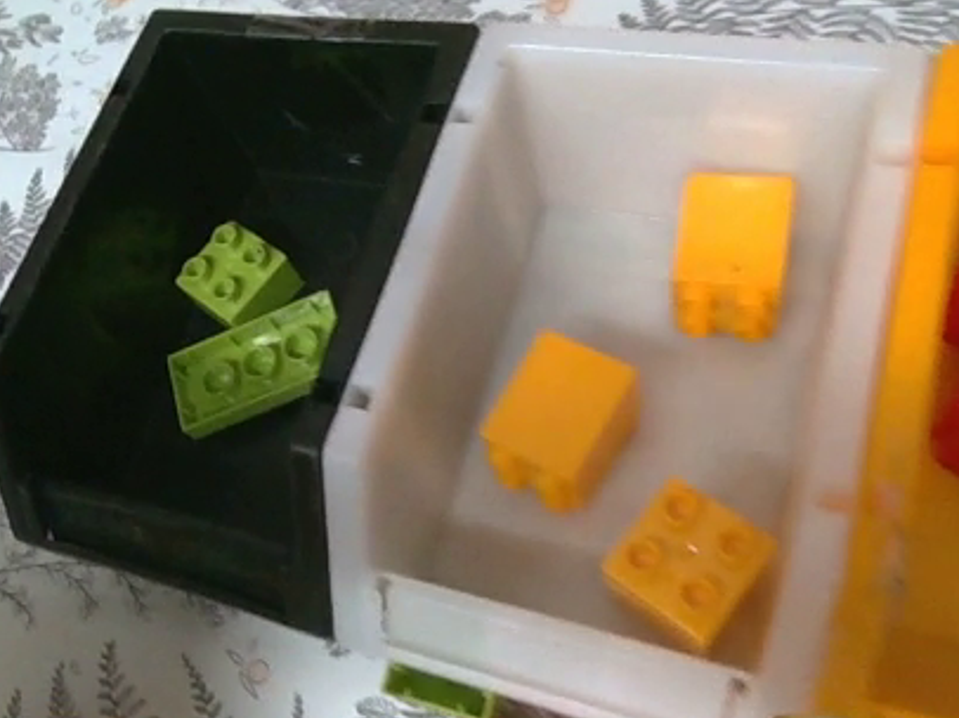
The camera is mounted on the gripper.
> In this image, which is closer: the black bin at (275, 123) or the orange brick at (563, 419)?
orange brick
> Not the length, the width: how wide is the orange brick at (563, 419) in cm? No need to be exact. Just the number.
4
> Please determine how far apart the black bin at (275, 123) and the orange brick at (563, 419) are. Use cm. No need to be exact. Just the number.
16
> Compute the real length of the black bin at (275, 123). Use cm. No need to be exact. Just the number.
18
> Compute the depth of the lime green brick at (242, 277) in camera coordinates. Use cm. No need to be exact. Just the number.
33
